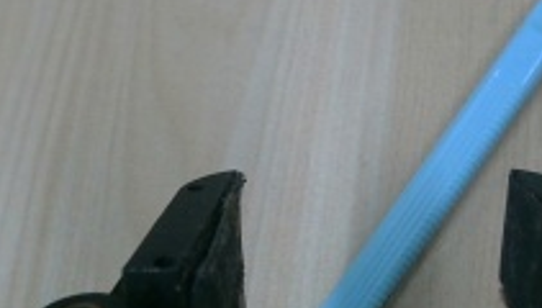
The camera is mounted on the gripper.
Input: Camera-to-spot at pixel x=481, y=162 range? Roughly is fine. Use a full sentence.
Output: The spot at pixel x=481, y=162 has a depth from the camera of 0.14 m.
Input: How far is the spot at pixel x=355, y=57 located from the spot at pixel x=378, y=255? Roughly is fine. Reply in plain English.
Output: Straight-line distance, the spot at pixel x=355, y=57 to the spot at pixel x=378, y=255: 0.06 m.
Input: the depth at the toothbrush at x=484, y=116? Roughly is fine. Use a full sentence.
Output: The estimated depth of the toothbrush at x=484, y=116 from the camera is 0.14 m.
Input: Give me the depth of the spot at pixel x=533, y=229. Roughly is fine. Tell me briefly.
Output: The spot at pixel x=533, y=229 sits 0.09 m from the camera.
Input: Which one is deeper in the image, the spot at pixel x=355, y=57 or the spot at pixel x=47, y=93? Use a full sentence.
Output: Between the spot at pixel x=47, y=93 and the spot at pixel x=355, y=57, the more distant from the lens is the spot at pixel x=47, y=93.
Input: Judge whether the spot at pixel x=306, y=24 lies more than 0.08 m away from the camera.
Output: Yep
Input: Camera distance of the spot at pixel x=104, y=129? Roughly is fine. Use a full sentence.
Output: Measured from the camera, the spot at pixel x=104, y=129 is 0.18 m away.
Input: depth of the spot at pixel x=378, y=255
Roughly is fine. Use a full sentence.
Output: In camera coordinates, the spot at pixel x=378, y=255 has a depth of 0.14 m.
